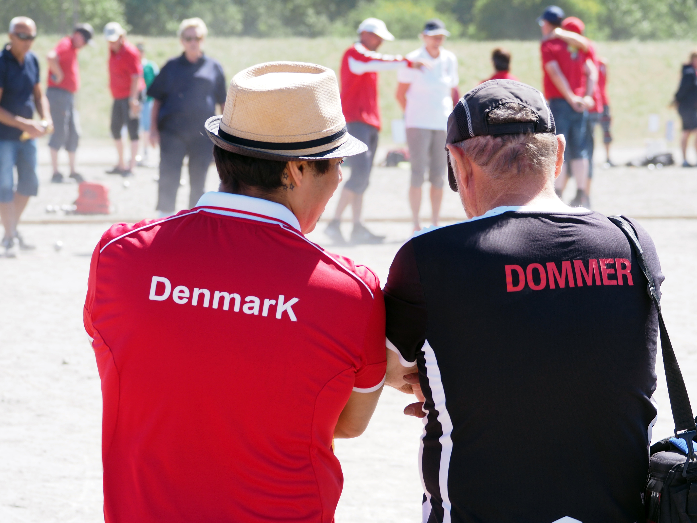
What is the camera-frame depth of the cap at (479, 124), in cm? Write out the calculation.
Edge pixels: (447, 126), (552, 115)
True size across the view ≈ 17.6 cm
Size in the image = √((552 − 447)² + (126 − 115)²) = 106 px
Focal length ≈ 3350 px
Depth = focal length × true size / size in the image = 3350 × 17.6 / 106 = 556.2 cm
